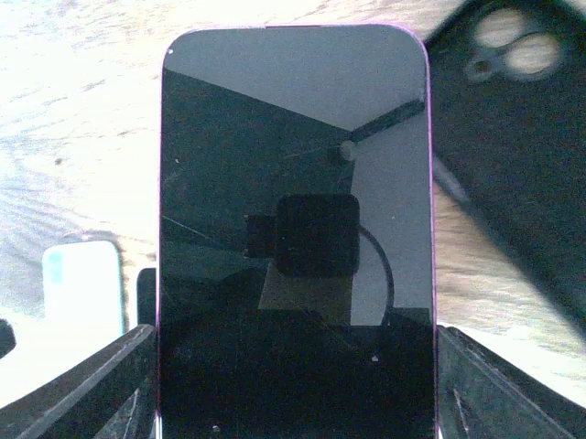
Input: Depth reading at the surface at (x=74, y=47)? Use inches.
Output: 11.4
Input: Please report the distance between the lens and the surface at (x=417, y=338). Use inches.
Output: 3.4
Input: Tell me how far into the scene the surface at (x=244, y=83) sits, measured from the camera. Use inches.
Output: 3.6
